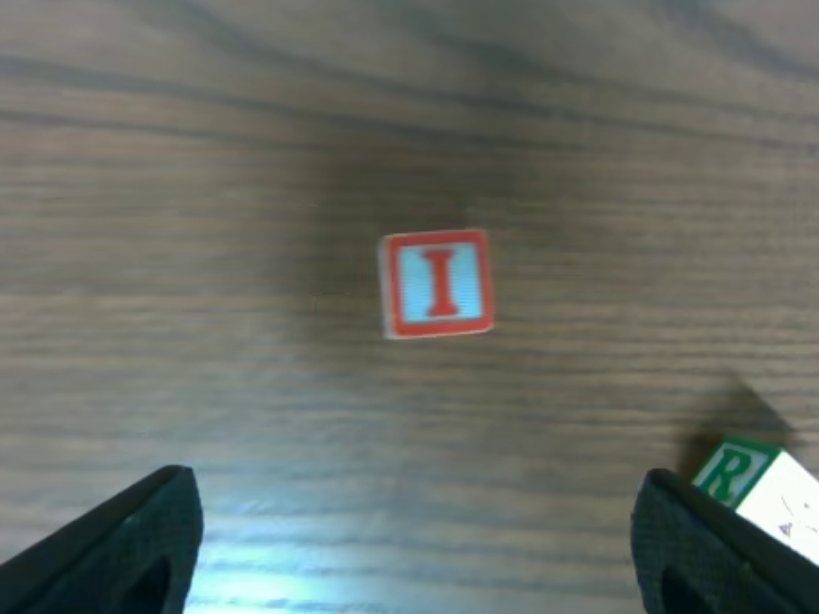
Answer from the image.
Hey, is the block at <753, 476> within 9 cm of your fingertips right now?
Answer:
No.
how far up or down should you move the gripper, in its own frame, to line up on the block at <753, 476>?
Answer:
Down 5.5 cm.
